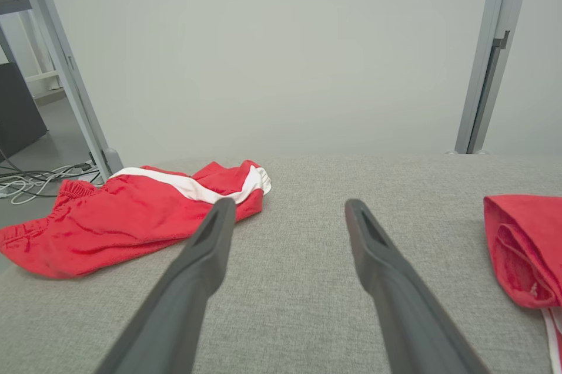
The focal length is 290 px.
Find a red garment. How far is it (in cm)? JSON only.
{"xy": [112, 222], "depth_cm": 27.4}
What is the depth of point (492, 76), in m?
0.604
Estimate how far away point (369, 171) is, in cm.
37.6
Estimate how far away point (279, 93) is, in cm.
69.5
